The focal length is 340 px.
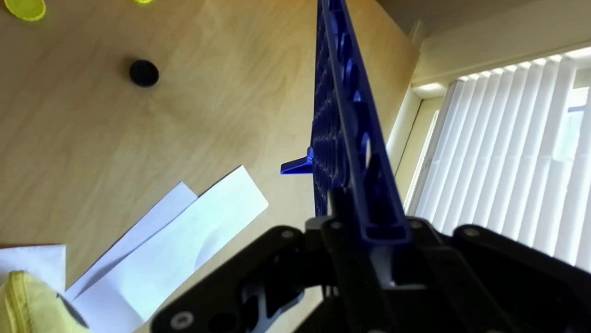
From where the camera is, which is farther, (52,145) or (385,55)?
(385,55)

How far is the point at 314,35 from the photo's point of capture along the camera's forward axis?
563 millimetres

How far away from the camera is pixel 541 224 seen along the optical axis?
0.457 m

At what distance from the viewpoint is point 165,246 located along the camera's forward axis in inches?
16.62

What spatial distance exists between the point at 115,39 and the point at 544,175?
1.939ft

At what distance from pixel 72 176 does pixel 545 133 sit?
0.636m

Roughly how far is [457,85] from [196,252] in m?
0.570

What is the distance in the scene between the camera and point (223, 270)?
100mm

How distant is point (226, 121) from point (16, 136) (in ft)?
0.750

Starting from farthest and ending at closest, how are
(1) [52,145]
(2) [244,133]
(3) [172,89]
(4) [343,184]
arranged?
(2) [244,133] → (3) [172,89] → (1) [52,145] → (4) [343,184]

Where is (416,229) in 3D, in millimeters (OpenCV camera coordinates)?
(43, 22, 123)

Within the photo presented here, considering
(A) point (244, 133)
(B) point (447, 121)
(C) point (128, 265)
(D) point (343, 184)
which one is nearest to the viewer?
(D) point (343, 184)

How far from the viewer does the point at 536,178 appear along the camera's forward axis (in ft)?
1.601

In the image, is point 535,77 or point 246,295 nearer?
point 246,295

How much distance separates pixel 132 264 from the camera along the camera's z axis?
0.400 m

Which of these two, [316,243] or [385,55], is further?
[385,55]

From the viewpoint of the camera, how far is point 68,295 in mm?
364

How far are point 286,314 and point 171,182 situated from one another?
10.79 inches

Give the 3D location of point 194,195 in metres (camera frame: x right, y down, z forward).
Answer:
(-0.136, 0.035, 0.446)

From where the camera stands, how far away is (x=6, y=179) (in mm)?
337

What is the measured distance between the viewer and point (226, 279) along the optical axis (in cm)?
9.6

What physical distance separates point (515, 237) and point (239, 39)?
0.478 meters

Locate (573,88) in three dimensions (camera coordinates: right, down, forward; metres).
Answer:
(0.421, -0.122, 0.517)
